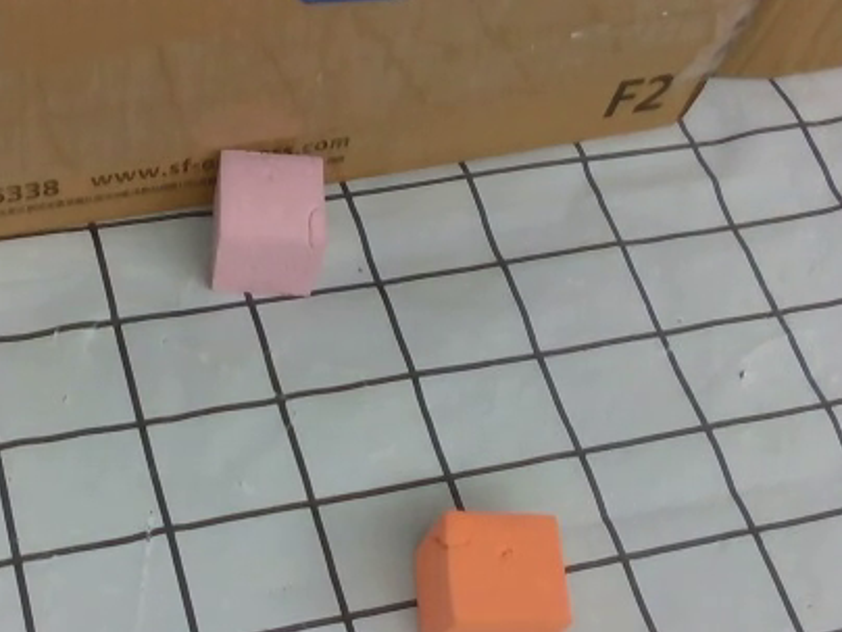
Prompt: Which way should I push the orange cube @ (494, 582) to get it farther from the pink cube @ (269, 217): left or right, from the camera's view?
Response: right

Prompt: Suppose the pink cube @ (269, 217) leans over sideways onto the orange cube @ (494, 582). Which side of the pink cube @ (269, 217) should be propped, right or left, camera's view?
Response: right

